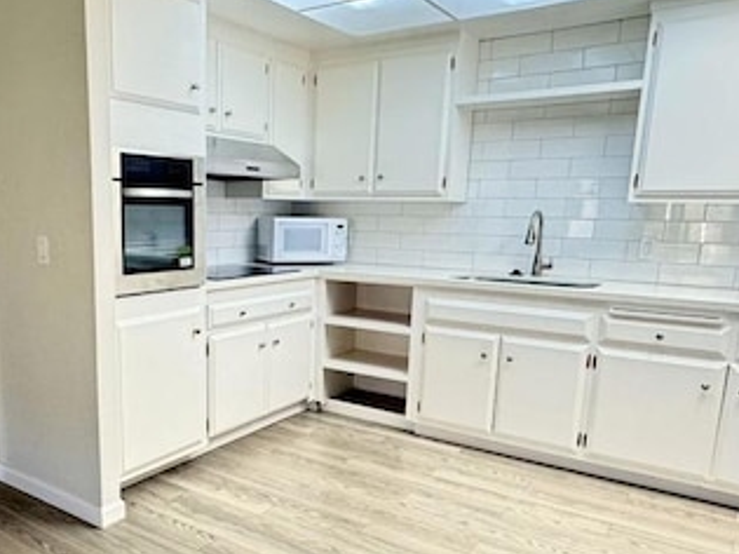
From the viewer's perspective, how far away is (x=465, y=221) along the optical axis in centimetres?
428

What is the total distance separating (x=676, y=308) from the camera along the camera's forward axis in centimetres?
322

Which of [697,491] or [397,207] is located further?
[397,207]

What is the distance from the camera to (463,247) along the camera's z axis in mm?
4282

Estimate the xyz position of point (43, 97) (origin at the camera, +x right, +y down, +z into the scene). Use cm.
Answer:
(-131, -71, 243)

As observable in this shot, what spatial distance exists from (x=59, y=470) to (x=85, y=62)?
170 centimetres

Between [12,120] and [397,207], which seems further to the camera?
[397,207]

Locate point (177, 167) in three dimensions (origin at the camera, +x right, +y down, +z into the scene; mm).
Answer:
(-870, -478, 2784)

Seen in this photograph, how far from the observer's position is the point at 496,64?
13.7ft

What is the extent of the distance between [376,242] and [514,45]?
1427 mm

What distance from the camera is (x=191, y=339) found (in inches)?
116

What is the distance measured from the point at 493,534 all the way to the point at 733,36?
98.0 inches

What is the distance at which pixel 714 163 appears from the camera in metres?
3.42

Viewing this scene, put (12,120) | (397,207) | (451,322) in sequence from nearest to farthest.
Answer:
(12,120)
(451,322)
(397,207)

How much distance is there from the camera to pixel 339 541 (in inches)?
99.3

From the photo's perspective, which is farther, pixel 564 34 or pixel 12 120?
pixel 564 34

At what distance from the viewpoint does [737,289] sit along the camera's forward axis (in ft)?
11.9

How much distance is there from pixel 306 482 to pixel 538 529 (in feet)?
3.46

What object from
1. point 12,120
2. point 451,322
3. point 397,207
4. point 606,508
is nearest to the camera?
point 12,120

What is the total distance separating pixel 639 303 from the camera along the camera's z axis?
3289 mm

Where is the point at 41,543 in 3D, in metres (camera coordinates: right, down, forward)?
(-1.31, 1.07, 2.27)

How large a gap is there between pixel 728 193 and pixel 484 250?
1279 mm

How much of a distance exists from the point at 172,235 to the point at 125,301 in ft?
1.34
